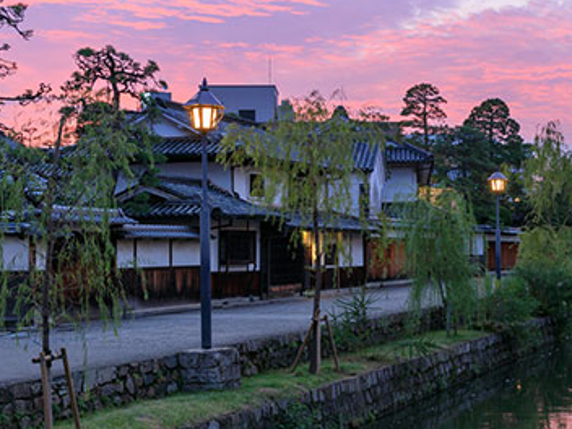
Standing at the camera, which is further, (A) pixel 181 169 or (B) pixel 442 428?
(A) pixel 181 169

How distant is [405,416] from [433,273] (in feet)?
15.5

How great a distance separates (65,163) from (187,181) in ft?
64.4

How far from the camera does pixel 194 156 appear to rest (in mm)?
29275

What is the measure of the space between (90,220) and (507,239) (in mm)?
40701

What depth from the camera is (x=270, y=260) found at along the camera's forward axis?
30.0 metres

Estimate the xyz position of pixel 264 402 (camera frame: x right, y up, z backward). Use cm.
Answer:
(-31, -273, -1289)

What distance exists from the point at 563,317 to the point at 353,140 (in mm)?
15400

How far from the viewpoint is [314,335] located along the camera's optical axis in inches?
608

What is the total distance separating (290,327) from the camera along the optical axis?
19.2 m

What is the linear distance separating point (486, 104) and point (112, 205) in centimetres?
5065

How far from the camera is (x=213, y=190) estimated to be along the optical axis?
94.9 ft

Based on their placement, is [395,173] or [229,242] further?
[395,173]

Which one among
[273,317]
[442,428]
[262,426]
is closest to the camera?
[262,426]

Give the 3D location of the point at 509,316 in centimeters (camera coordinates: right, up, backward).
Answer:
(631, -288, -2433)

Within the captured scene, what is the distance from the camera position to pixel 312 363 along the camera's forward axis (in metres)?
15.5

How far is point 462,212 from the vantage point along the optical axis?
21229mm

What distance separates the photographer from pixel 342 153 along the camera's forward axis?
15.9 metres

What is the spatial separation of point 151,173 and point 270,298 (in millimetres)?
5867

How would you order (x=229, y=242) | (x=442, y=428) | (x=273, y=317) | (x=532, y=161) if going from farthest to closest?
(x=532, y=161)
(x=229, y=242)
(x=273, y=317)
(x=442, y=428)

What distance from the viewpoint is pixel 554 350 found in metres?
27.6

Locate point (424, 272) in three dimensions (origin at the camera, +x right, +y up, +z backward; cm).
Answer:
(329, -137, -2060)

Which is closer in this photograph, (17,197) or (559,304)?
(17,197)
